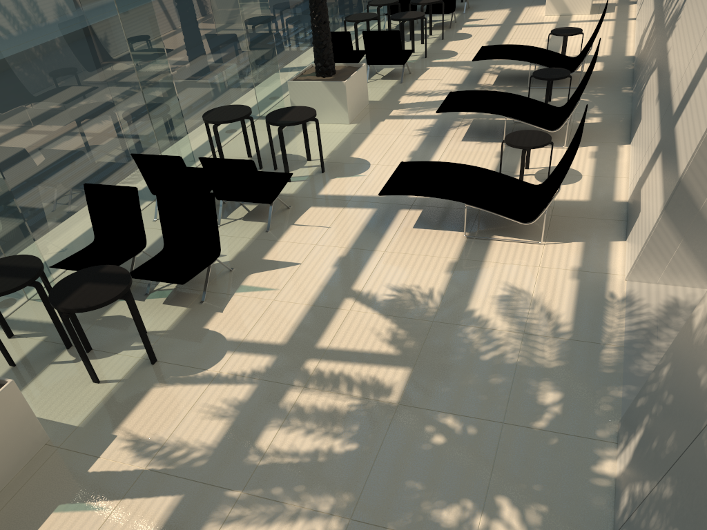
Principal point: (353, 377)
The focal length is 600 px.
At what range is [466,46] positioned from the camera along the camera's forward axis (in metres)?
12.7

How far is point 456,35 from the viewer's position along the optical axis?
13.4 m

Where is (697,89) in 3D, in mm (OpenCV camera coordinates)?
(3116, -2605, 5450)

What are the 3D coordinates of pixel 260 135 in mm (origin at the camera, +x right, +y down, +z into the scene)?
(-1498, -3896, 9711)

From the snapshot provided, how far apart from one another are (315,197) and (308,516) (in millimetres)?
4978

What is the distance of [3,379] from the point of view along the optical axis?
4426 millimetres

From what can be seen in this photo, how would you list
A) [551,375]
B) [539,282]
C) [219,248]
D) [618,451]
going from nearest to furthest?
[618,451] → [551,375] → [539,282] → [219,248]

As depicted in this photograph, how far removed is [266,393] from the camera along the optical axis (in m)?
5.03

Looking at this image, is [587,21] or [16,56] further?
[587,21]

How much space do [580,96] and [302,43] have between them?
5994mm

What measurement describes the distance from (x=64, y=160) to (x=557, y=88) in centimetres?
789

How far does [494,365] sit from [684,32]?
16.9ft

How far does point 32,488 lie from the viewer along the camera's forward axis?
4.46 meters

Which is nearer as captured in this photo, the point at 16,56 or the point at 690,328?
the point at 690,328

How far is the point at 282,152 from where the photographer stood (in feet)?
26.1

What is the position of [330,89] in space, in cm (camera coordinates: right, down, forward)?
(-36, -452, 946)

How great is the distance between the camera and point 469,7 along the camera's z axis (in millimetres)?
15431

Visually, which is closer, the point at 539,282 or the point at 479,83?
the point at 539,282

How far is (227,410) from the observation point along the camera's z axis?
4.91 meters

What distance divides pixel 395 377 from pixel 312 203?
11.7 feet

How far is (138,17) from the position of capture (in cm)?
700

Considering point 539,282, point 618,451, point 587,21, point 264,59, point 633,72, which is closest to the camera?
point 618,451

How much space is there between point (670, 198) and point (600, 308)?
107 centimetres
